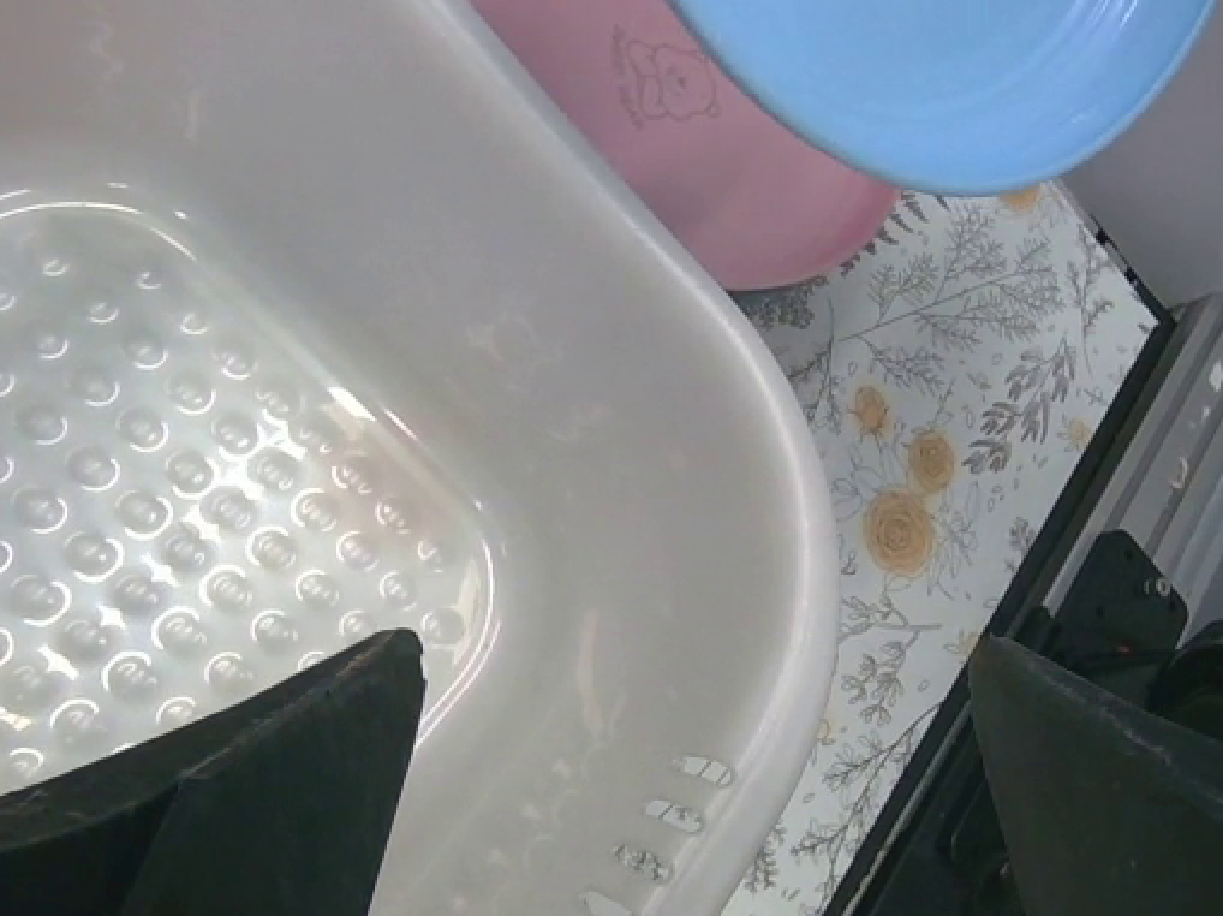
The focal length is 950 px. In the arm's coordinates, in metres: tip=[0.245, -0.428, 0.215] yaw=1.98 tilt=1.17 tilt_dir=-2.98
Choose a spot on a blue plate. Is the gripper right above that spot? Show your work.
Blue plate: pixel (974, 78)
Where the gripper would land: (416, 708)
Error right in the picture ≈ 0.077 m
Error up in the picture ≈ 0.141 m
Picture right, in the arm's axes = (cos(yaw), sin(yaw)) = (cos(1.98), sin(1.98)) = (-0.398, 0.917)
Picture up, in the arm's axes = (-sin(yaw), cos(yaw)) = (-0.917, -0.398)
Move = error right * picture right + error up * picture up = 0.077 * (-0.398, 0.917) + 0.141 * (-0.917, -0.398) = (-0.160, 0.014) m
Target = tip + move = (0.245, -0.428) + (-0.160, 0.014) = (0.085, -0.414) m
Distance to move = sqrt((-0.160)^2 + 0.014^2) = 0.161 m
Lined up (within 0.02 m)? 0.161 >= 0.02, so no
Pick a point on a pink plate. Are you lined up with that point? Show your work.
Pink plate: pixel (772, 212)
Where the gripper would land: (416, 708)
Error right in the picture ≈ 0.119 m
Error up in the picture ≈ 0.198 m
Picture right, in the arm's axes = (cos(yaw), sin(yaw)) = (cos(1.98), sin(1.98)) = (-0.398, 0.917)
Picture up, in the arm's axes = (-sin(yaw), cos(yaw)) = (-0.917, -0.398)
Move = error right * picture right + error up * picture up = 0.119 * (-0.398, 0.917) + 0.198 * (-0.917, -0.398) = (-0.229, 0.030) m
Target = tip + move = (0.245, -0.428) + (-0.229, 0.030) = (0.016, -0.398) m
Distance to move = sqrt((-0.229)^2 + 0.030^2) = 0.231 m
Lined up (within 0.02 m)? 0.231 >= 0.02, so no
